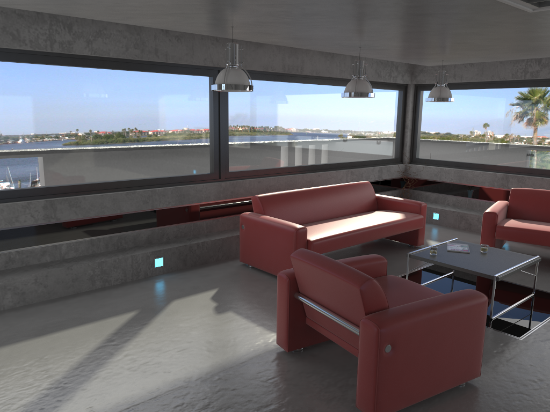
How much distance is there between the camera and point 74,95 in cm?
512

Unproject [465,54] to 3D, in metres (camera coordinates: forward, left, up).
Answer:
(5.95, -2.39, 1.90)

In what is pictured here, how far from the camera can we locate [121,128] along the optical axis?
5515 millimetres

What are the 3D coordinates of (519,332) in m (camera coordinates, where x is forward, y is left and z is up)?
(4.23, -2.17, -1.12)

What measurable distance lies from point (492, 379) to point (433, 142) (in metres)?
6.08

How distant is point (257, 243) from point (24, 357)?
8.94 feet

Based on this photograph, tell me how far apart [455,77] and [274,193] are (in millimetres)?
4310

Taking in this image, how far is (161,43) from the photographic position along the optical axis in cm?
552

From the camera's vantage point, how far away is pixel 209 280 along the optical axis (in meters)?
5.42

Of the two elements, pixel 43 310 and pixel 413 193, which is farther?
pixel 413 193

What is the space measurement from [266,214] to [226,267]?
82cm

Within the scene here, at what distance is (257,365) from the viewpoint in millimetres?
3612

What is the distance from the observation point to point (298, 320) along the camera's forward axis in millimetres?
3727

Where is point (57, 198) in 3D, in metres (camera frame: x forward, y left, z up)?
(5.06, 2.31, 0.08)

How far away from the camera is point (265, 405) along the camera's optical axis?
10.2 ft

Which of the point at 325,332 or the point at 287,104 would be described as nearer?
the point at 325,332

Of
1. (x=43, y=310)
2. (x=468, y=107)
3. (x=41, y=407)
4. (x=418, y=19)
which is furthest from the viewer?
(x=468, y=107)

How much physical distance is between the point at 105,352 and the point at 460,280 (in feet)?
12.9

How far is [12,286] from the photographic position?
4.57 meters

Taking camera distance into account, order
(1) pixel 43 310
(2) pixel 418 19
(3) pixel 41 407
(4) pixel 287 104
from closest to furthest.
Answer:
(3) pixel 41 407 < (2) pixel 418 19 < (1) pixel 43 310 < (4) pixel 287 104

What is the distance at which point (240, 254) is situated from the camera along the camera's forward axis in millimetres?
5955

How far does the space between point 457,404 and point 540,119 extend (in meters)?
5.84

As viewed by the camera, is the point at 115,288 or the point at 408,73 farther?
the point at 408,73
